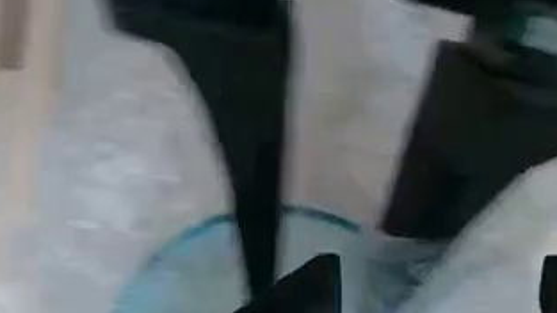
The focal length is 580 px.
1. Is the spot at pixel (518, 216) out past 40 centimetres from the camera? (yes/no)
No
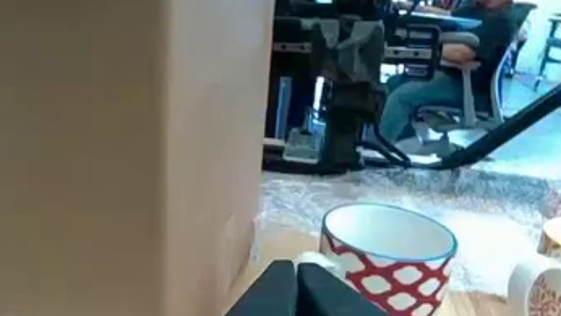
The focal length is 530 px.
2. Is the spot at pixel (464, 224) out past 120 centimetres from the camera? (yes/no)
No
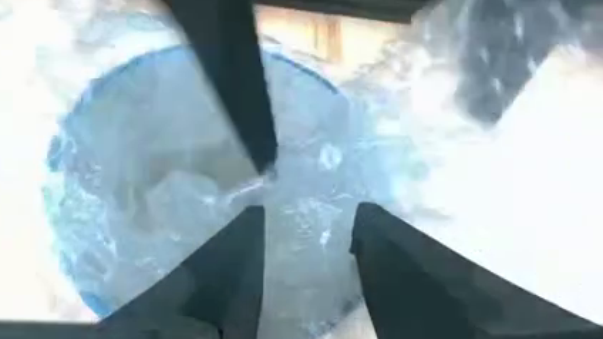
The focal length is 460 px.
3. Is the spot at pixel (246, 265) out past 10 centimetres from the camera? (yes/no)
No
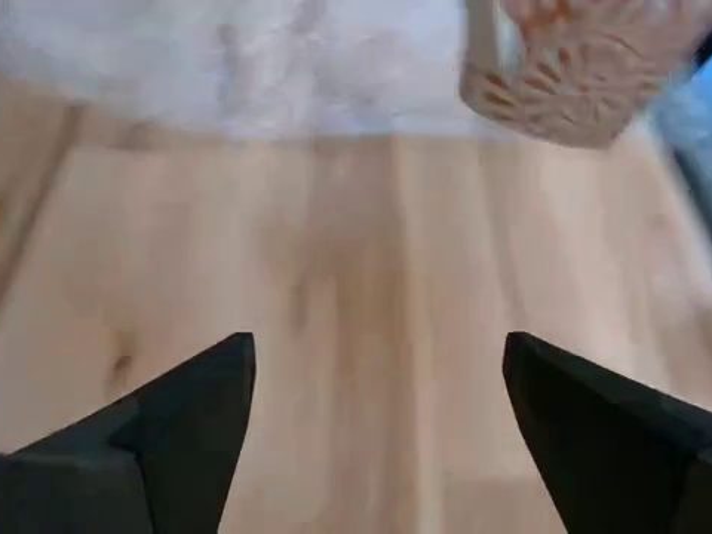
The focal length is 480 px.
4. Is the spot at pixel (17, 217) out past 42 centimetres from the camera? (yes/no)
No
